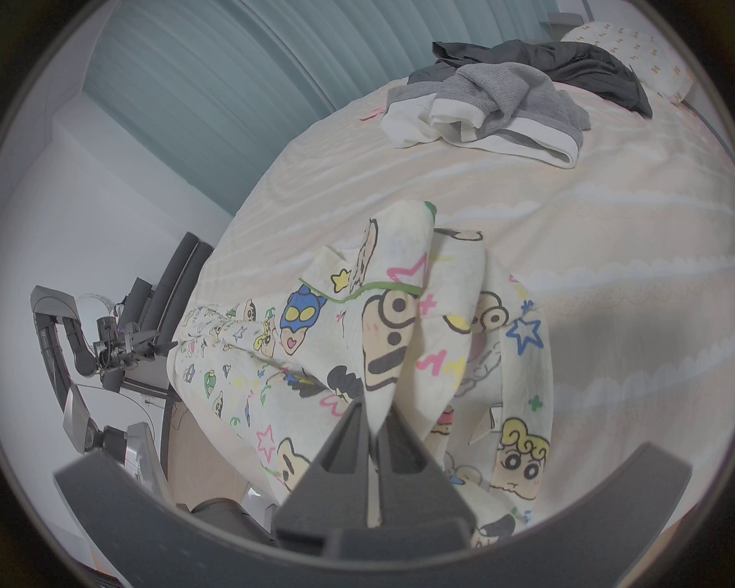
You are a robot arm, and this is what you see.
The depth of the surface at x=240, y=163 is 55.6 in.
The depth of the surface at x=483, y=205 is 6.0 in.
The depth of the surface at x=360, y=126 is 18.0 in.
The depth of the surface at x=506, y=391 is 3.6 in.
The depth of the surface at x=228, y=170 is 56.9 in.
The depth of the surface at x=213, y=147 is 47.4 in.
